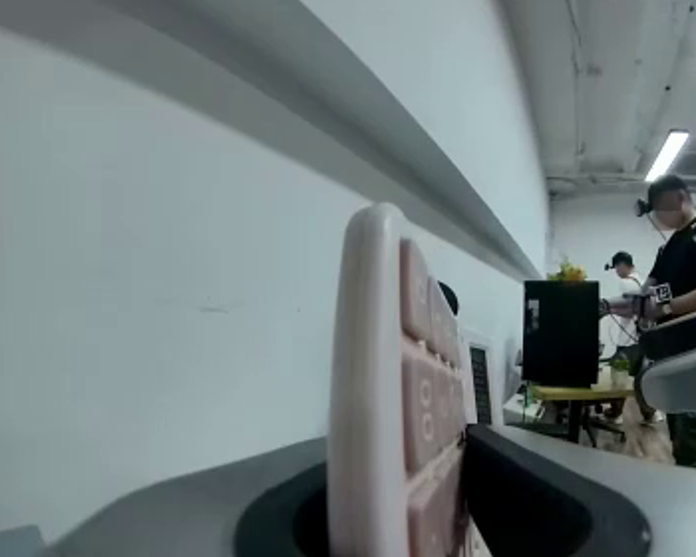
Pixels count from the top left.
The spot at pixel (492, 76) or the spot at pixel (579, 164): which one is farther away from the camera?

the spot at pixel (579, 164)

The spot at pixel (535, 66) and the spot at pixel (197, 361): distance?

2.98m

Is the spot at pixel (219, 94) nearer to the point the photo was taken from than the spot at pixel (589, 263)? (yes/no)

yes

